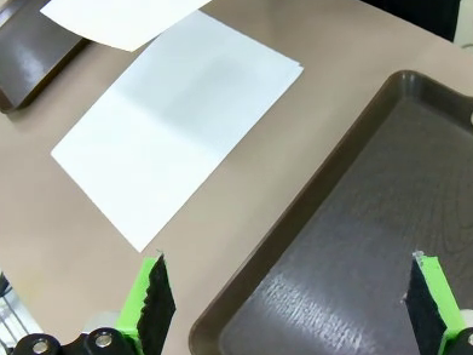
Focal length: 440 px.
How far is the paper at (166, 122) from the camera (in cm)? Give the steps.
True span ≈ 29.4 cm
Edges: (94, 203), (244, 36)
Span in the image = √((244 - 94)² + (203 - 36)²) = 224 px
Depth = focal length · true span / span in the image = 440 · 29.4 / 224 = 57.8 cm
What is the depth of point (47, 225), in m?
0.495
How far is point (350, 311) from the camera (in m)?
0.397
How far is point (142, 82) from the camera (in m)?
0.573
